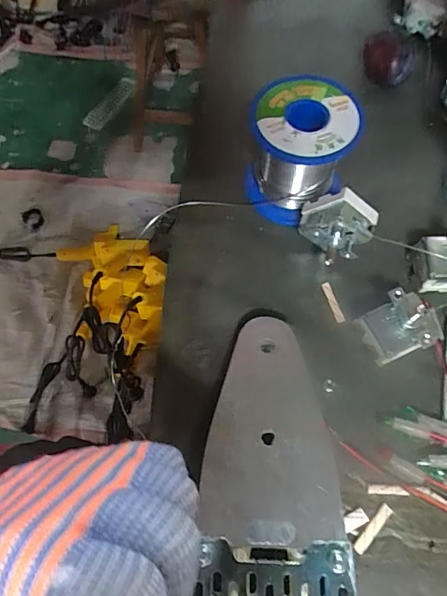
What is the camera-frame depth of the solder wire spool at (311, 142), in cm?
27.4
